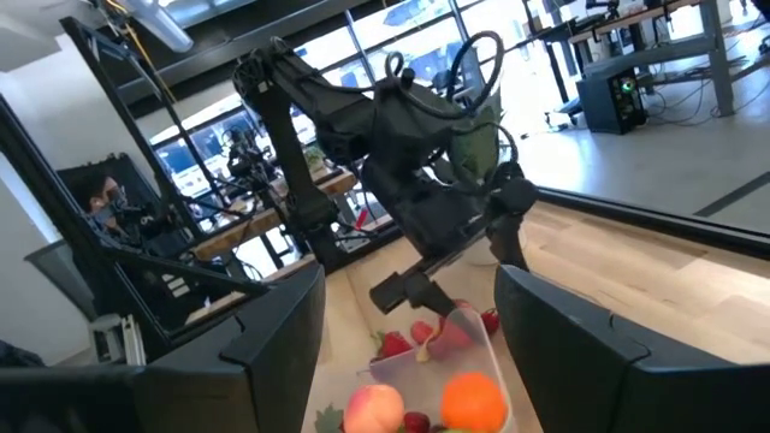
Still short of the strawberry @ (421, 331) after the jaws advance 37 centimetres straight ahead?
Answer:
No.
which way in the cam pic up or down so the jaws face the strawberry @ (421, 331)
Answer:
Down.
need to line the fingers up with the strawberry @ (421, 331), which way, left or right?
Answer:
Right.
